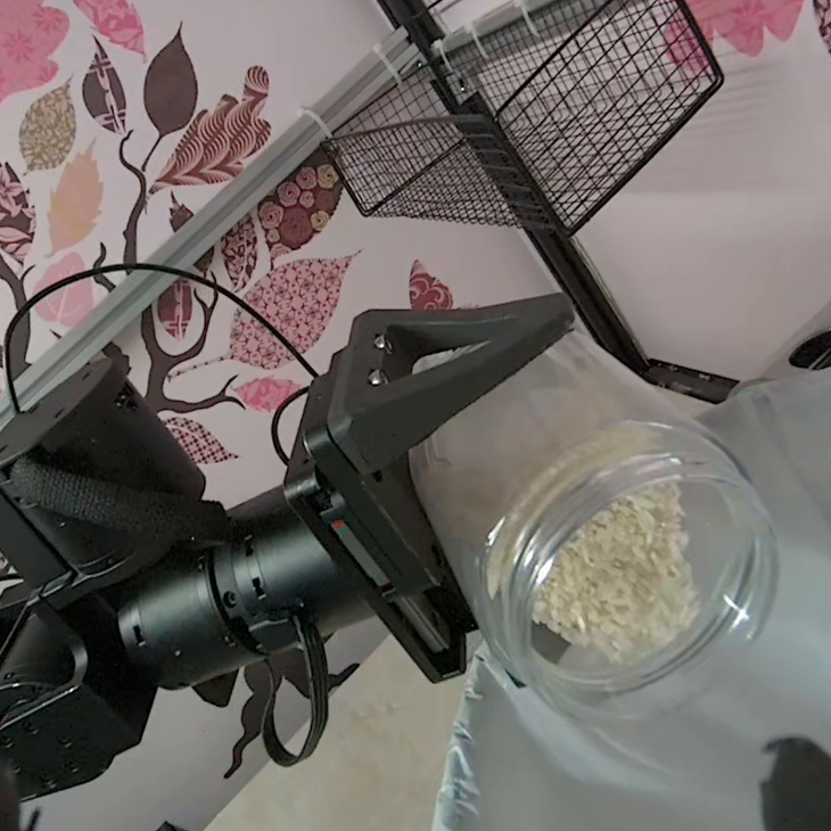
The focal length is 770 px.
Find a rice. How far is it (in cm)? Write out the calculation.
Pixel: (619, 603)
Edges: (600, 512), (624, 664)
Size in the image = √((624 − 600)² + (664 − 512)²) = 154 px
True size ≈ 3.9 cm
Depth = focal length × true size ÷ size in the image = 770 × 3.9 ÷ 154 = 19.5 cm
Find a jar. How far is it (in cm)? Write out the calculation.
Pixel: (605, 533)
Edges: (479, 623), (720, 447)
Size in the image = √((720 − 479)² + (623 − 447)²) = 298 px
True size ≈ 7.7 cm
Depth = focal length × true size ÷ size in the image = 770 × 7.7 ÷ 298 = 19.9 cm
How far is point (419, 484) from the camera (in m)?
0.246
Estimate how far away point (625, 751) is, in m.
0.300
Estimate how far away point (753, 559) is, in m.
0.204
